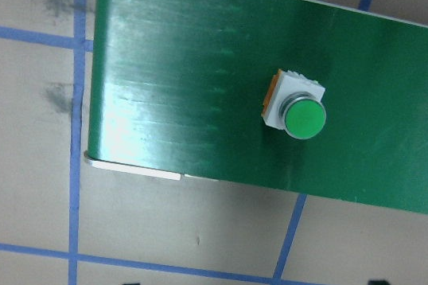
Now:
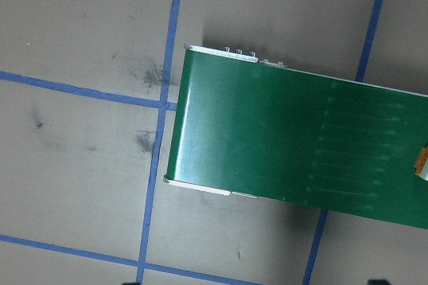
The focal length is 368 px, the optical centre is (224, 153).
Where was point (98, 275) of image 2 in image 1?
[17, 270]
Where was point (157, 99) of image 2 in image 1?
[70, 34]
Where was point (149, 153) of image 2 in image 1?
[66, 114]
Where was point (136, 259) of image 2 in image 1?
[65, 250]
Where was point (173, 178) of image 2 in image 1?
[97, 157]
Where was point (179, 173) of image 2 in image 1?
[105, 151]
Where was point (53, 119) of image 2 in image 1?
out of view
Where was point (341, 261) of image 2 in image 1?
[324, 243]
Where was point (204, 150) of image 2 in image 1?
[139, 117]
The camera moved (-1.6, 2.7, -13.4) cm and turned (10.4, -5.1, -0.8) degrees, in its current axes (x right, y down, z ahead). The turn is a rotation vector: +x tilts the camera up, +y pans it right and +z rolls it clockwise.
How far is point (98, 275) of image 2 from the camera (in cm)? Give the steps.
In image 1: (17, 270)
Lens distortion: small
With the camera's turn undone = (17, 270) rotated by (-10.4, 5.1, 0.8) degrees = (42, 338)
Disparity in y = 338 − 275 = 63 px
Pixels from centre = 338 − 153 = 185 px
Depth = (focal length × move down − pixels from centre × move ahead) ÷ disparity = (368 × 2.7 − 185 × (-13.4)) ÷ 63 = (993.6 − (-2479)) ÷ 63 = 3472.6 ÷ 63 = 55.1 cm
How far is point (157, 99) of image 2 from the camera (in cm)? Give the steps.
In image 1: (70, 34)
Lens distortion: small
With the camera's turn undone = (70, 34) rotated by (-10.4, 5.1, 0.8) degrees = (114, 105)
Disparity in x = 114 − 157 = -43 px
Pixels from centre = 114 − 224 = -110 px
Depth = (focal length × move right − pixels from centre × move ahead) ÷ disparity = (368 × (-1.6) − (-110) × (-13.4)) ÷ (-43) = (-588.8 − 1474) ÷ (-43) = -2062.8 ÷ (-43) = 48.0 cm
